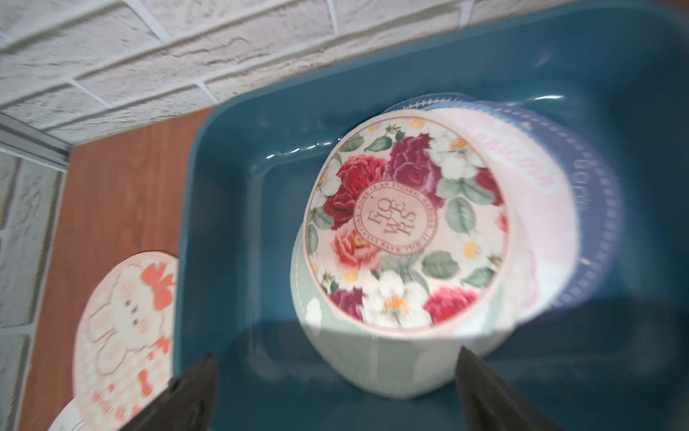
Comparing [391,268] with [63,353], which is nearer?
[391,268]

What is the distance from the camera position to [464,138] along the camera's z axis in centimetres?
20.2

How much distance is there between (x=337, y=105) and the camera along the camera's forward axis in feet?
0.72

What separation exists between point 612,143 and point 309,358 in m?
0.30

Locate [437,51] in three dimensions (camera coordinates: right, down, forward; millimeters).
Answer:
(73, -119, 181)

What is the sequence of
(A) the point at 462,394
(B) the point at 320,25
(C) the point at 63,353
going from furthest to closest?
(C) the point at 63,353, (B) the point at 320,25, (A) the point at 462,394

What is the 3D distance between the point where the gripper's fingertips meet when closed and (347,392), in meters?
0.12

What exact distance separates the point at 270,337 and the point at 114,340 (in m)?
0.19

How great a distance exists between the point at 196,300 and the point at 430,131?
0.762ft

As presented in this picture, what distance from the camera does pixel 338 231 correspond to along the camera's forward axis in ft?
0.72

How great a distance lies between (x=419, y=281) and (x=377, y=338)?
0.05 m

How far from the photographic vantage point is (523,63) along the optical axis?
192mm

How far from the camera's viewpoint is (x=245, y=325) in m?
0.23

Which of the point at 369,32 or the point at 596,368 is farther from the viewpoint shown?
the point at 369,32

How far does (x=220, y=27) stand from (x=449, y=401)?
372 millimetres

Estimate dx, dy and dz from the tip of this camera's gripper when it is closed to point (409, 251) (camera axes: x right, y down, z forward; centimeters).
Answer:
(5.6, -2.7, 9.9)

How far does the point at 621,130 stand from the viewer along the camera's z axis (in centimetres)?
18.4

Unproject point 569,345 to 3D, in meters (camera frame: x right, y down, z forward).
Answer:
(0.167, 0.084, 0.174)

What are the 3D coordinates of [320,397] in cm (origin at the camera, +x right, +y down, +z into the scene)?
(-1.5, 13.2, 19.3)

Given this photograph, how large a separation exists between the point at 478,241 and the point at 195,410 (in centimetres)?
18.9

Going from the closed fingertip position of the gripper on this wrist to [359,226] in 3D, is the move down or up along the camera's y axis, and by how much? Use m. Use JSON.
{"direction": "up", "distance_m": 0.046}

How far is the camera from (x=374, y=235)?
0.674 ft

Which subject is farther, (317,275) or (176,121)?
(176,121)

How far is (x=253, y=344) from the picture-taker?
0.23 metres

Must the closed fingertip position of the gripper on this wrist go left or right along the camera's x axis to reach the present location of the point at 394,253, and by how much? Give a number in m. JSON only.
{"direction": "right", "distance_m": 0.044}

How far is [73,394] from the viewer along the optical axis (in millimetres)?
270

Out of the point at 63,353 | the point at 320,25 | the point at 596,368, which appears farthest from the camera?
the point at 63,353
